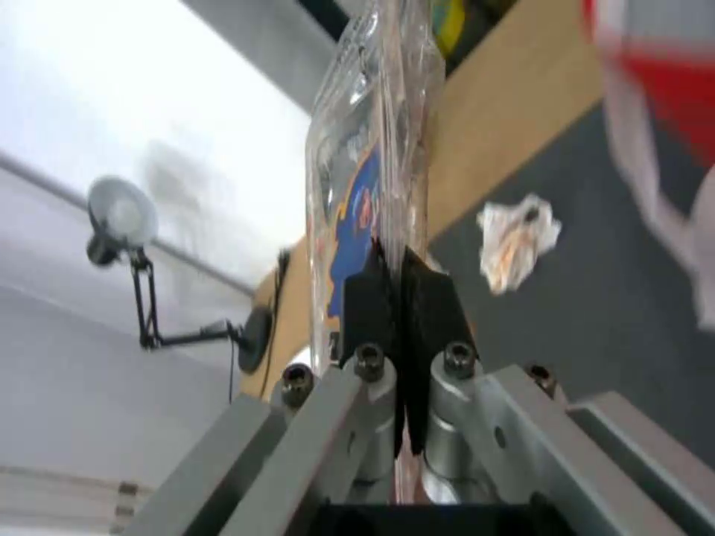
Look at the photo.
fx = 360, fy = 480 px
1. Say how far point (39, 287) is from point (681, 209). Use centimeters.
Somewhere around 146.1 cm.
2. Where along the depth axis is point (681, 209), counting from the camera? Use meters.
Roughly 0.343 m.
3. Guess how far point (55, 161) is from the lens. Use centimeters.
84.8 cm or so.
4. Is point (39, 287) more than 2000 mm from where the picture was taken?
no
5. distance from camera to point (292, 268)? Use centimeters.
The camera is 100.9 cm from point (292, 268).
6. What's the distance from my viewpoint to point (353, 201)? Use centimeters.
It's roughly 15.7 cm from the lens.
